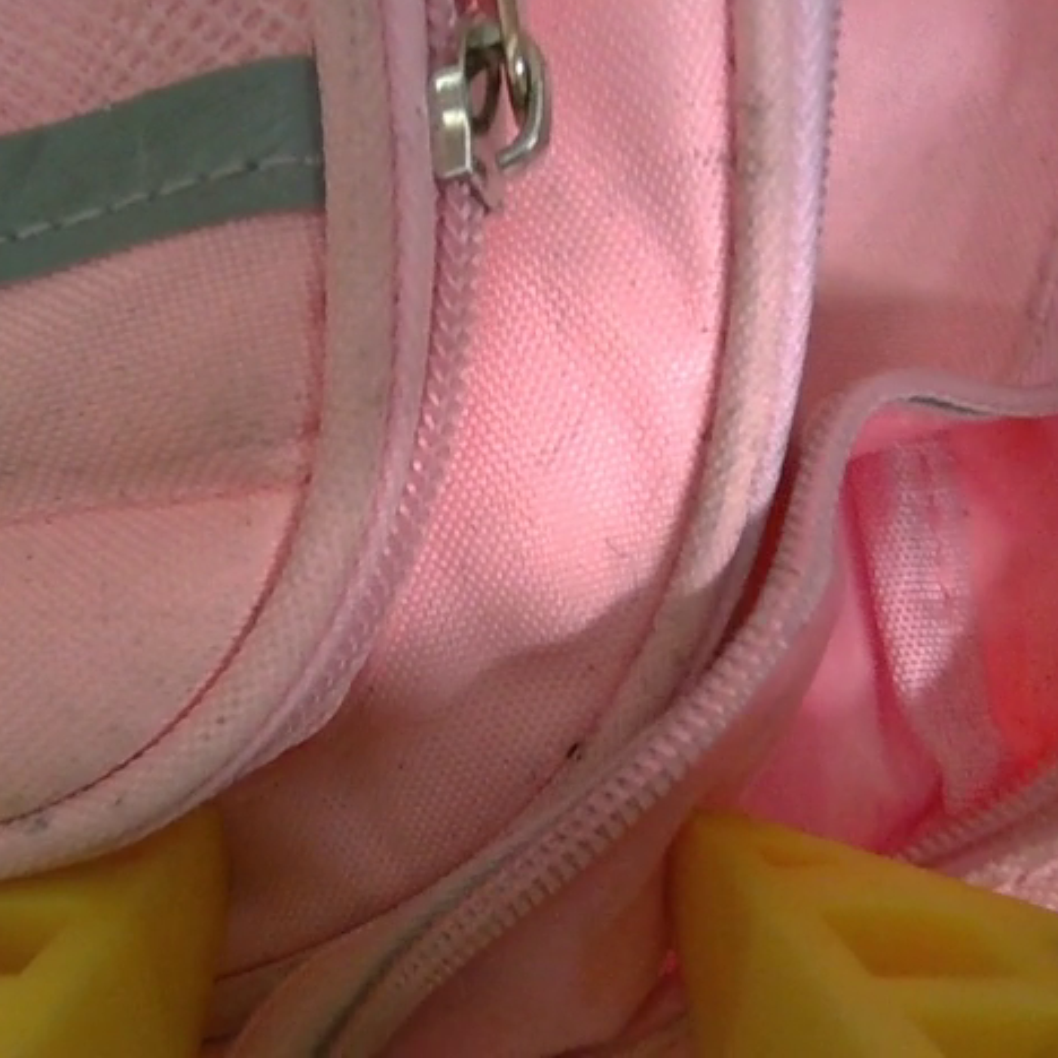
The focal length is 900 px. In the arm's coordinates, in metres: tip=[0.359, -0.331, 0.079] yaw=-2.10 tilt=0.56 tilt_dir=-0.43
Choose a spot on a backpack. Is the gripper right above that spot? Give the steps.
Backpack: at (577, 426)
Spot straight below the gripper: (450, 846)
Offset right in the image ≈ 0.012 m
Offset up in the image ≈ 0.041 m
Image right, in the arm's axes = (cos(yaw), sin(yaw)) = (cos(-2.10), sin(-2.10)) = (-0.505, -0.863)
Image up, in the arm's axes = (-sin(yaw), cos(yaw)) = (0.863, -0.505)
Move = offset right * image right + offset up * image up = 0.012 * (-0.505, -0.863) + 0.041 * (0.863, -0.505) = (0.029, -0.031) m
New position = tip + move = (0.359, -0.331) + (0.029, -0.031) = (0.388, -0.362) m
Distance to move = sqrt(0.029^2 + (-0.031)^2) = 0.042 m
Lined up (within 0.02 m)? 0.042 >= 0.02, so no
